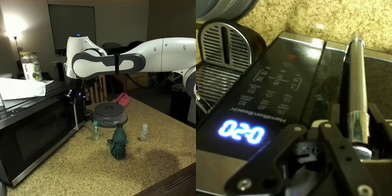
Question: So how far is the vertical silver door handle located at (x=357, y=76) from the point at (x=345, y=155) in mm?
Answer: 114 mm

Question: How far is the vertical silver door handle located at (x=357, y=76) from me, looking through this camera in mm?
Answer: 186 mm

Question: Who's farther from the camera here, the point at (x=231, y=187) or the point at (x=301, y=129)?
Answer: The point at (x=301, y=129)

Question: Work out how far the point at (x=278, y=145) is from the camera's viewpoint. Give it in mm.
Answer: 107 mm

Question: What distance separates the point at (x=314, y=13) from the camera in mm?
Answer: 328 mm

